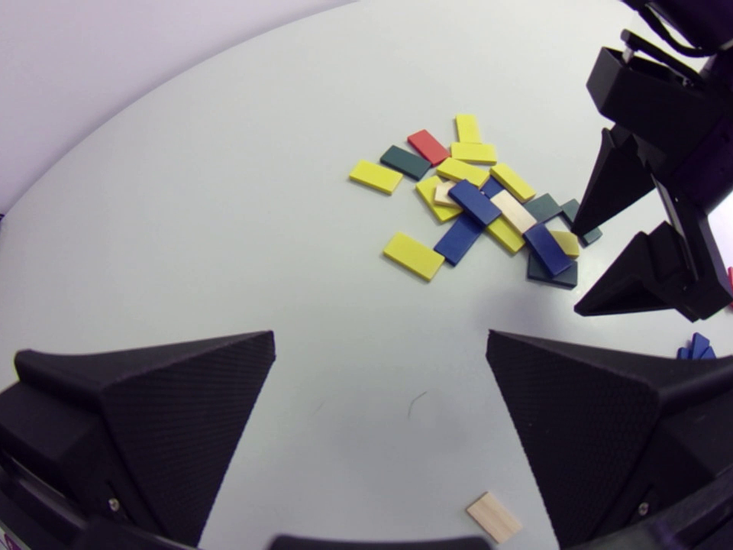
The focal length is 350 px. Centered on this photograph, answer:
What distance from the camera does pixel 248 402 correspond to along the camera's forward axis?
3.70 inches

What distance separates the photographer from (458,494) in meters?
0.189

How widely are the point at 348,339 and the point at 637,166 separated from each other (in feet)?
0.770

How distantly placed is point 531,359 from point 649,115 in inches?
4.65

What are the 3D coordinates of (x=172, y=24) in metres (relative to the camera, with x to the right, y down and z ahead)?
(-0.301, -0.368, 0.359)

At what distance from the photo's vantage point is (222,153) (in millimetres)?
327

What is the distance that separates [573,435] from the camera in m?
0.063

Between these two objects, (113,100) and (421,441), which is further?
(113,100)

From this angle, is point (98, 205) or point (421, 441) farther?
point (98, 205)

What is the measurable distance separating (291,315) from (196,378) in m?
0.184

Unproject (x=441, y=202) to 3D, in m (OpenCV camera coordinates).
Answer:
(0.059, -0.057, 0.265)

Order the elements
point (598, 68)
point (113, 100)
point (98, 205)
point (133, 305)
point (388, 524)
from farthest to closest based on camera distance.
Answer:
1. point (113, 100)
2. point (98, 205)
3. point (133, 305)
4. point (388, 524)
5. point (598, 68)

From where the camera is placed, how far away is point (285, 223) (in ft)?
0.927

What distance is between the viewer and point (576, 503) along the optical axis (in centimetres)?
5.6

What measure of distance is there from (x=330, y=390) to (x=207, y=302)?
123mm

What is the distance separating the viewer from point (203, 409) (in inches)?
2.76

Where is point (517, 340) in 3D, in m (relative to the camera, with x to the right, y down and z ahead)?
(0.043, 0.019, 0.091)

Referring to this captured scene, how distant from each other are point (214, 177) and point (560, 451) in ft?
1.135

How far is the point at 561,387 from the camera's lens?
7.0cm

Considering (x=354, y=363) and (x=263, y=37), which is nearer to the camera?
(x=354, y=363)

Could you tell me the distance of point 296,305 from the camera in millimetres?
253

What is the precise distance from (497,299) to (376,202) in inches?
4.89

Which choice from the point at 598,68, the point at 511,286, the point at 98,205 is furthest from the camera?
the point at 98,205
